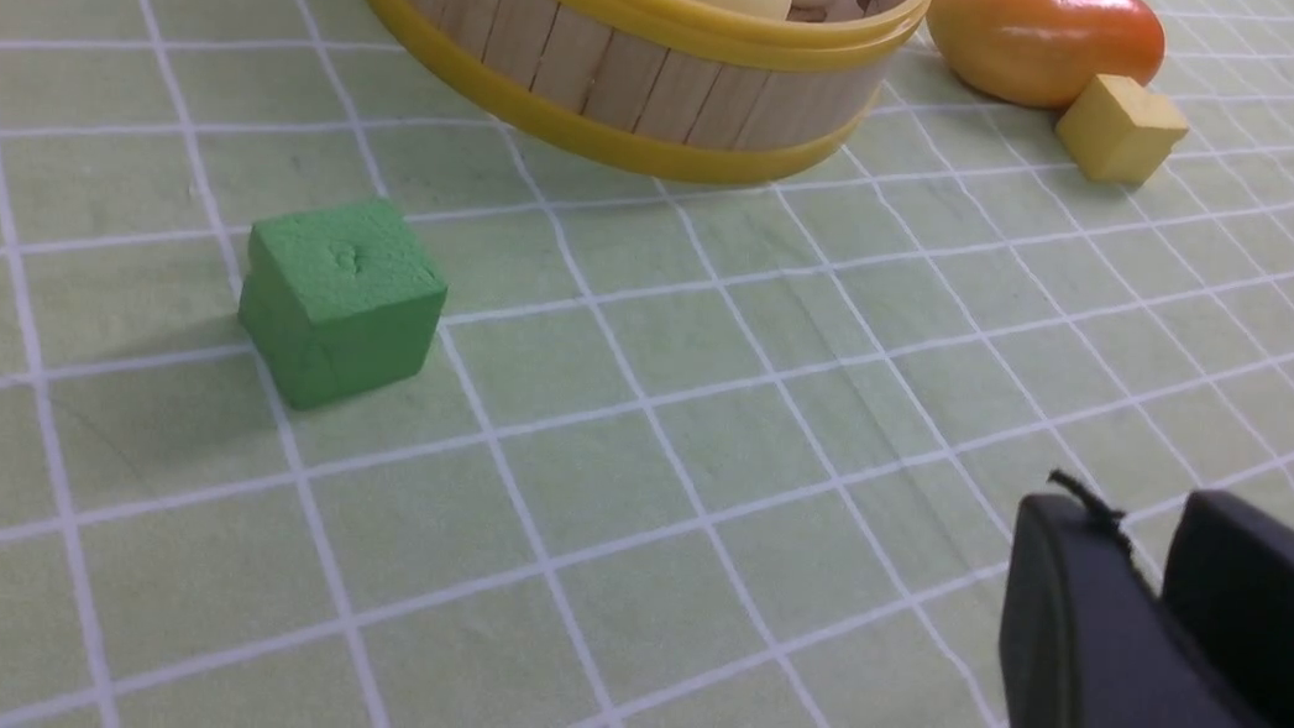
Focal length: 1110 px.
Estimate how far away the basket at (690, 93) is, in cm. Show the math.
Real span ≈ 20.0 cm
Edges: (376, 11), (925, 11)
Span in pixels = 925 - 376 = 549 px
Depth = focal length × real span / span in pixels = 1110 × 20.0 / 549 = 40.4 cm
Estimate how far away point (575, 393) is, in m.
0.325
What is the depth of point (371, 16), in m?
0.410
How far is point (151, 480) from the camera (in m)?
0.257
